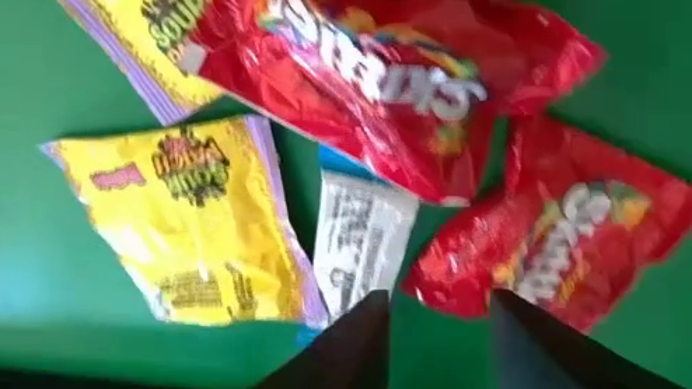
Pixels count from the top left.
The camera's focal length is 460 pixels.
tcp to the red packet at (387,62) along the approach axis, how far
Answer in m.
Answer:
0.008 m
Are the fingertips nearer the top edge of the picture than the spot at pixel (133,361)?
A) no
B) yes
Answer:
B
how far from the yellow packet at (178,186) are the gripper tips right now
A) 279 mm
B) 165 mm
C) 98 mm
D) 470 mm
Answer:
C
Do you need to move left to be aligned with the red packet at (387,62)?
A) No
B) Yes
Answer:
B
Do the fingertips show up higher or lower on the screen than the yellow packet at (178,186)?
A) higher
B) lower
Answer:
B
